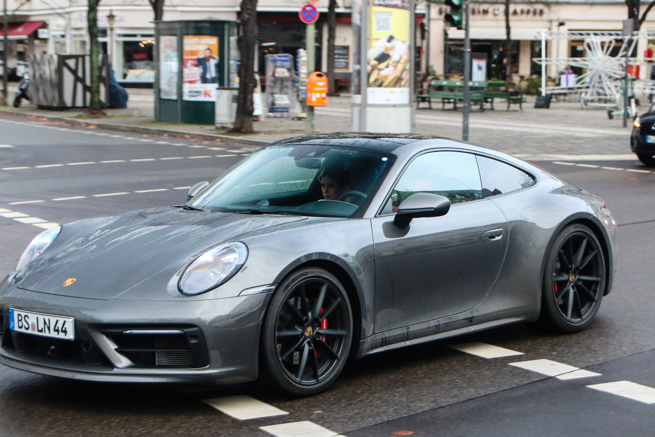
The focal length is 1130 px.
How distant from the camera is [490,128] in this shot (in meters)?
30.2

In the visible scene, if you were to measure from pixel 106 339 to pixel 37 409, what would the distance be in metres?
0.62

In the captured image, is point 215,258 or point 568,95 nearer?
point 215,258

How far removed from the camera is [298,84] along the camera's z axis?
37605 millimetres

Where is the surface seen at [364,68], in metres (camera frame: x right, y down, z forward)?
(0.77, -3.11, 23.40)

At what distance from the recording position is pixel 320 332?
5922 millimetres

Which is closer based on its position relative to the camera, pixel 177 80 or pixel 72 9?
pixel 177 80

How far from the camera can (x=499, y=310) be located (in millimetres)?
6965

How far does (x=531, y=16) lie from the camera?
201 feet

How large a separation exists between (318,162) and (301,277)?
1.17m

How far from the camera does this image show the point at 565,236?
7.38m

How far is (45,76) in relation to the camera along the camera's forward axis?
1453 inches

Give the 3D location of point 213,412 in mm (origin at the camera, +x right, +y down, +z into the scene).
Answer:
(-568, 967, 5644)

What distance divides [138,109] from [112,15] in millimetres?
16815

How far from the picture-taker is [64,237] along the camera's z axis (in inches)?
253

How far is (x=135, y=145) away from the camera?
80.4ft

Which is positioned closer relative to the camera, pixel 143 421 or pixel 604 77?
pixel 143 421

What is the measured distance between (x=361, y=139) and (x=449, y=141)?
0.59 meters

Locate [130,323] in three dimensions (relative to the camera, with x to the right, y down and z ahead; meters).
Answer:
(-0.94, 0.50, 5.39)

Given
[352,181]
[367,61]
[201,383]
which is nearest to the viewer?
[201,383]

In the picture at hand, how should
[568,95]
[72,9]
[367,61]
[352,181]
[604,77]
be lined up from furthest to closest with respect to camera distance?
[72,9] → [568,95] → [604,77] → [367,61] → [352,181]

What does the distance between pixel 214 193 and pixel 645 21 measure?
6238 cm

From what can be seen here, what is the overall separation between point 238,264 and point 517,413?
1.58 metres
